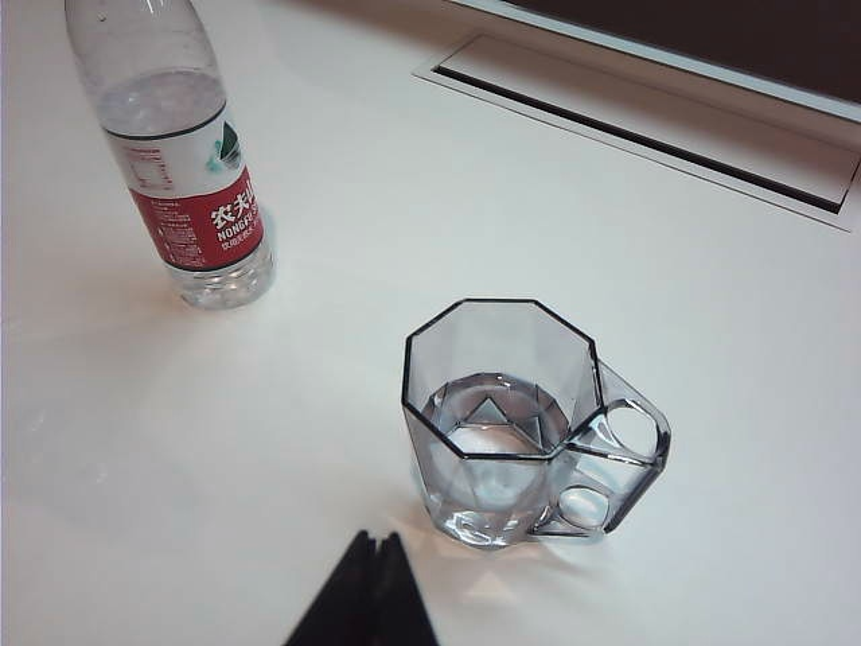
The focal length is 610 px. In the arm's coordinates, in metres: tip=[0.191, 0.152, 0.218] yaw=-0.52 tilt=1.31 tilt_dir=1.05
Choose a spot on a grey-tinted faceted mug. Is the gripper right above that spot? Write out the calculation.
Grey-tinted faceted mug: at (513, 416)
Spot straight below the gripper: below the image
Error right in the image: about 0.049 m
Error up in the image: about 0.141 m
Image right, in the arm's axes = (cos(yaw), sin(yaw)) = (cos(-0.52), sin(-0.52)) = (0.868, -0.497)
Image up, in the arm's axes = (-sin(yaw), cos(yaw)) = (0.497, 0.868)
Move = error right * image right + error up * image up = 0.049 * (0.868, -0.497) + 0.141 * (0.497, 0.868) = (0.113, 0.098) m
Target = tip + move = (0.191, 0.152) + (0.113, 0.098) = (0.304, 0.250) m
Length of the move = sqrt(0.113^2 + 0.098^2) = 0.150 m
Lined up (within 0.02 m)? 0.150 >= 0.02, so no
